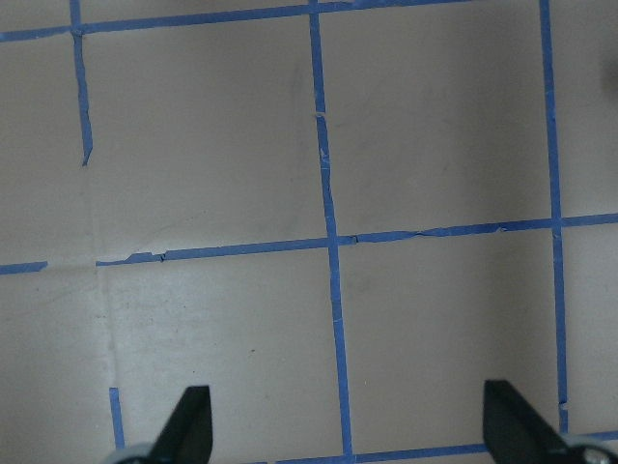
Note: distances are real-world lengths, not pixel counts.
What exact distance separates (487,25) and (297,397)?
44.1 centimetres

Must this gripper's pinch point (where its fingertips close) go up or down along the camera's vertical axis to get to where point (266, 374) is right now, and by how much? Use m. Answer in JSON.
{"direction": "down", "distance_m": 0.097}

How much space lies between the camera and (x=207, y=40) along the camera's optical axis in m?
0.459

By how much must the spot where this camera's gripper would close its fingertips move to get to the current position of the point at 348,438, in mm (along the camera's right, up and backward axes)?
(26, -169, -329)

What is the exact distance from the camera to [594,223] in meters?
0.476

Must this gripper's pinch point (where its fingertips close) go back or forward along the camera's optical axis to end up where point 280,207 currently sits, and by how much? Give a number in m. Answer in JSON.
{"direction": "forward", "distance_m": 0.312}

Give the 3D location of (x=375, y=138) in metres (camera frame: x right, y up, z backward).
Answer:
(0.063, 0.095, -0.467)

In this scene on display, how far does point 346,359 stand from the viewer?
1.585ft

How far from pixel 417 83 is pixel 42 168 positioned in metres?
0.401

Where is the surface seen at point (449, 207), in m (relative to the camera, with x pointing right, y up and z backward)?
(0.143, 0.023, -0.473)

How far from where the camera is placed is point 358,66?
462 millimetres

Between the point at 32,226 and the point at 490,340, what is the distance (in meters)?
0.503

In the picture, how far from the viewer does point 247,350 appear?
0.481m

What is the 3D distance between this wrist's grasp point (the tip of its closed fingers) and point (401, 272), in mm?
328

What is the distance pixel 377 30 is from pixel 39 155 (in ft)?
1.228

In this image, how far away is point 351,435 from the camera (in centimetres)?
48.9

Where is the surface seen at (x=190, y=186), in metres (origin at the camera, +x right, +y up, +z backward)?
(-0.130, 0.045, -0.469)

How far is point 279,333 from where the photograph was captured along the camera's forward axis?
1.576ft

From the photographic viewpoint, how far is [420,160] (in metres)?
0.469

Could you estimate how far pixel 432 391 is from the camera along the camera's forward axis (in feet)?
1.596

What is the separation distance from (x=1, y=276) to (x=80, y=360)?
0.121 metres

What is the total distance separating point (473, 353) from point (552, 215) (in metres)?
0.170
